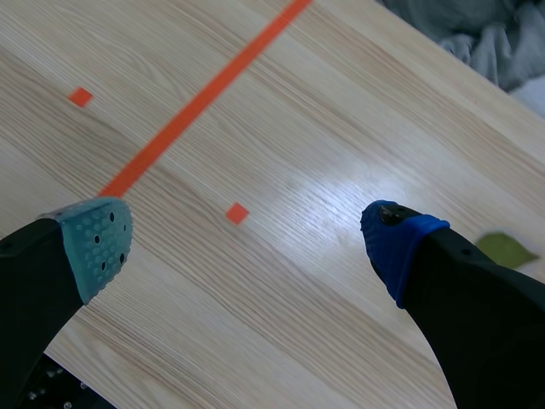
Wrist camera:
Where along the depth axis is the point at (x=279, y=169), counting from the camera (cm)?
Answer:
39.4 cm
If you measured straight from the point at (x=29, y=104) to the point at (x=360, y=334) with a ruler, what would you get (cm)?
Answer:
43.9 cm
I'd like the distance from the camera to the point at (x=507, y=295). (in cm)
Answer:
6.5 cm
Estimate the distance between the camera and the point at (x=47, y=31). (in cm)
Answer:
39.0 cm
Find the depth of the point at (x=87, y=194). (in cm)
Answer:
34.4 cm
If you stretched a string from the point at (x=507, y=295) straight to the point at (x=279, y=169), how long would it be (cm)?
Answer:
33.7 cm
